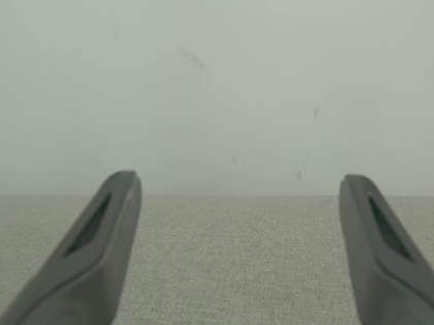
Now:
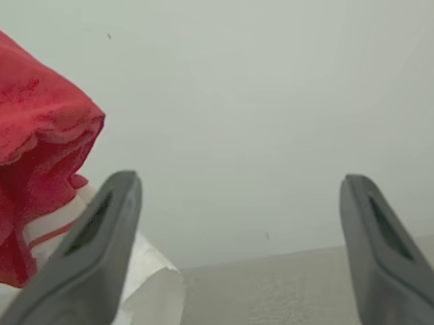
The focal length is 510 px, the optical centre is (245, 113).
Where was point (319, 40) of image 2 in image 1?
out of view
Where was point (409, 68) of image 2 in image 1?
out of view
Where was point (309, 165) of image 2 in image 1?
[356, 103]
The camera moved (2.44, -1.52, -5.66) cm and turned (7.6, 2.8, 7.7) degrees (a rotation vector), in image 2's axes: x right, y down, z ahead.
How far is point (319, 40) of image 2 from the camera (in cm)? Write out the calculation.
Match in image 1: out of view, so can't triangulate
Depth: about 67.8 cm
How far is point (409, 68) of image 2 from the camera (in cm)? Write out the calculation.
Match in image 1: out of view, so can't triangulate
Depth: about 67.5 cm
